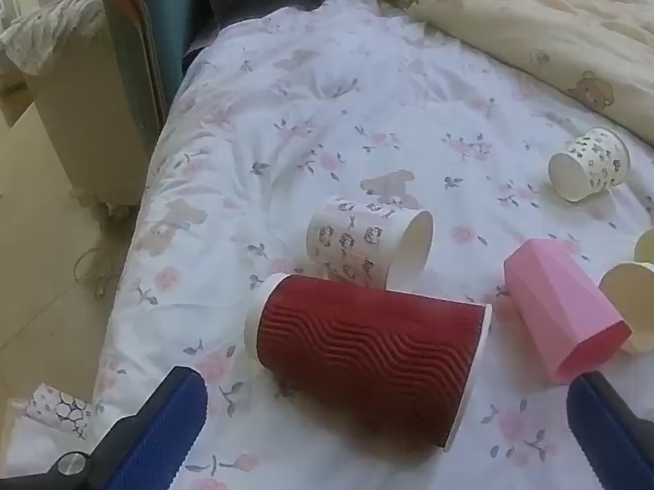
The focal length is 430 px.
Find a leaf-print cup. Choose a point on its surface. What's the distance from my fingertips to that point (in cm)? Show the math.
Where the fingertips would meet: at (384, 363), depth ≈ 13.1 cm
Leaf-print cup: at (373, 245), depth ≈ 27.3 cm
Forward = object depth - fingertip depth = 27.3 - 13.1 = 14.2 cm
Right of the fingertips ≈ -0.8 cm
Down from the fingertips ≈ -3.9 cm
Total distance = √(forward² + right² + down²) = √(14.2² + (-0.8)² + (-3.9)²) = 14.7 cm
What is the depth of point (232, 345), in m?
0.269
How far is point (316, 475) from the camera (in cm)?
22.0
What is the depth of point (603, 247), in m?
0.373
